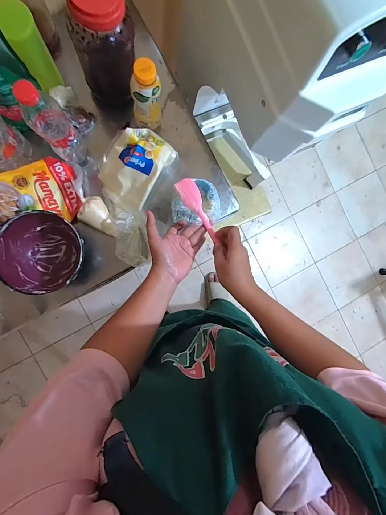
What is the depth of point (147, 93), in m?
0.494
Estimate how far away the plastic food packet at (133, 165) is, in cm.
55.7
